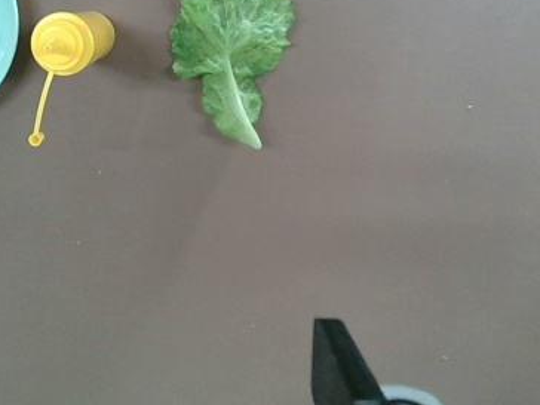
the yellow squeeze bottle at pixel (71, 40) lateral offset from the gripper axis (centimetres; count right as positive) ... -7.1
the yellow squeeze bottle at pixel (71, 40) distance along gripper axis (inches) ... 10.6
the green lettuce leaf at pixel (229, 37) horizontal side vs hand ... right
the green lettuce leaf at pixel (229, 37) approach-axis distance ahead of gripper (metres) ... 0.398
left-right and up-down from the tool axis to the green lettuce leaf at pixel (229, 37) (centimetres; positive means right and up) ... [5.4, 9.5]
